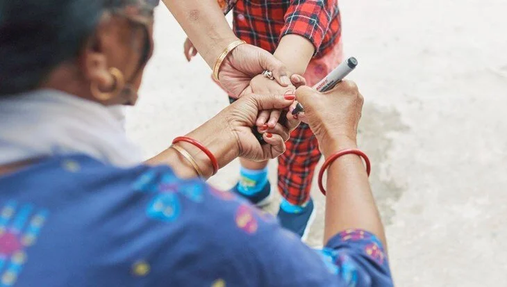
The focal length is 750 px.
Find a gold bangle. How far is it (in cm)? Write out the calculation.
Pixel: (224, 55)
Endpoints: (213, 78), (238, 39)
Size in the image = √((238 − 213)² + (78 − 39)²) = 46 px
Actual size ≈ 6.4 cm
Distance = focal length × actual size / size in the image = 750 × 6.4 / 46 = 104.3 cm
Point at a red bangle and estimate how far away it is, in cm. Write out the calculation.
Pixel: (337, 156)
Endpoints: (319, 175), (365, 153)
Size in the image = √((365 − 319)² + (175 − 153)²) = 51 px
Actual size ≈ 5.9 cm
Distance = focal length × actual size / size in the image = 750 × 5.9 / 51 = 86.8 cm
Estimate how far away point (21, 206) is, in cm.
61.7
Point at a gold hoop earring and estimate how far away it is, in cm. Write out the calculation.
Pixel: (116, 89)
Endpoints: (94, 97), (122, 75)
Size in the image = √((122 − 94)² + (97 − 75)²) = 36 px
Actual size ≈ 3.1 cm
Distance = focal length × actual size / size in the image = 750 × 3.1 / 36 = 64.6 cm
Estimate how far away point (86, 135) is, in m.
0.652
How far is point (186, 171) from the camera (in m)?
0.922
